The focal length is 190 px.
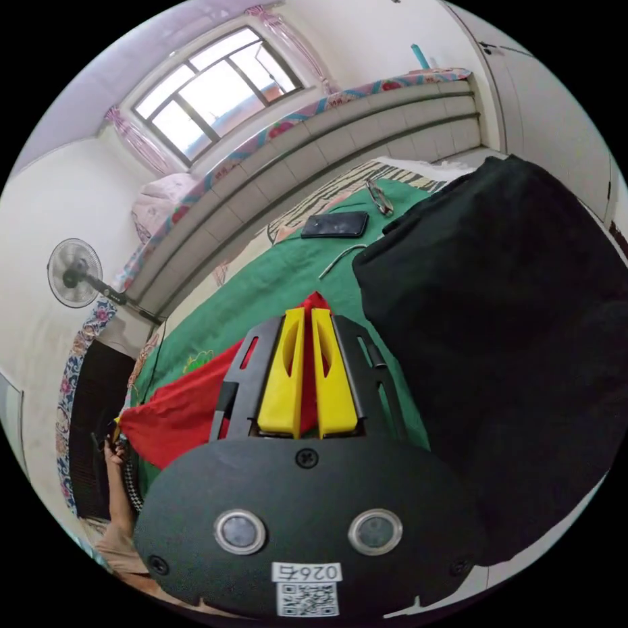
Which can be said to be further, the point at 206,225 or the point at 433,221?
the point at 206,225

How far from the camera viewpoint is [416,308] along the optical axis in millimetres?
154

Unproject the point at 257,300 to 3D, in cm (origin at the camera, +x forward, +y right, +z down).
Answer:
(52.1, -16.0, -3.7)

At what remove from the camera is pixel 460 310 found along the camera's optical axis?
0.426ft

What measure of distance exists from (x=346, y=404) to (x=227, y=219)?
4.749 ft

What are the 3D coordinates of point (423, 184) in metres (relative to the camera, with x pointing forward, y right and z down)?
(0.404, 0.306, -0.361)

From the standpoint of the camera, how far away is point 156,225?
64.12 inches

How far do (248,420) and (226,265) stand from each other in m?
0.87

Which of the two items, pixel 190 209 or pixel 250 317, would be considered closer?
pixel 250 317

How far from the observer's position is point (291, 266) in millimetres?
509

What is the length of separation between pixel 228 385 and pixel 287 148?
1351 mm

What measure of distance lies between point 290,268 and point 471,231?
0.43 metres

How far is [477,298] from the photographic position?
12.2 cm

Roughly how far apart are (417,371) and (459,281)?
0.09m

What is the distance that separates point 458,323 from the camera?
131 millimetres

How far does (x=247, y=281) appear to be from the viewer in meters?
0.58

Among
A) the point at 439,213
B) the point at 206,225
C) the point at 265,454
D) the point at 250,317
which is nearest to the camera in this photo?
the point at 265,454

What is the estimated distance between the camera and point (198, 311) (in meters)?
0.69

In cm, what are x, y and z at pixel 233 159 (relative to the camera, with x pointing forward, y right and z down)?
(86.5, -49.5, -94.6)

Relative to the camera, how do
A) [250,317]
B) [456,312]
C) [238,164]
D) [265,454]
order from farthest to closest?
[238,164] > [250,317] > [456,312] > [265,454]

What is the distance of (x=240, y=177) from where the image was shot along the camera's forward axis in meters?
0.97

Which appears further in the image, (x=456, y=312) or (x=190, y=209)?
(x=190, y=209)

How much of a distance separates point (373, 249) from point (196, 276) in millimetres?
1603
